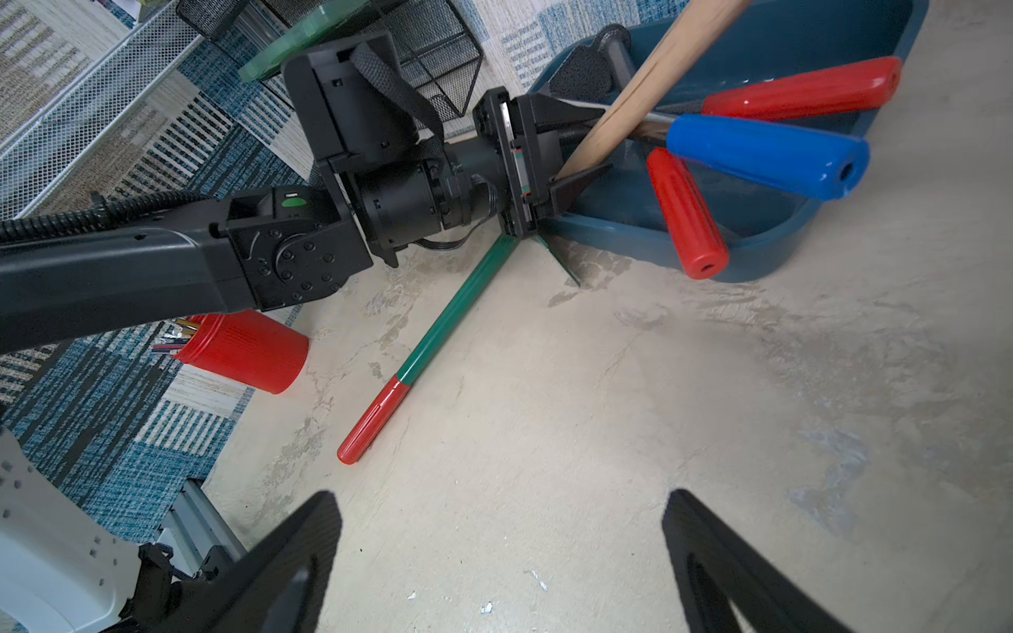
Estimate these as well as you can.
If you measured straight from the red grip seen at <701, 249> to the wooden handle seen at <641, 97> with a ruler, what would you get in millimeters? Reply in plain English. Looks like 109mm.
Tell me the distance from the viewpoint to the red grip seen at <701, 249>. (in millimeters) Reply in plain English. I'd estimate 215mm.
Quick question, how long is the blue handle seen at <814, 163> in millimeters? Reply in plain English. Maybe 115mm.
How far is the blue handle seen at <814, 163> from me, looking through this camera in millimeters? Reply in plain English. 169mm, roughly.
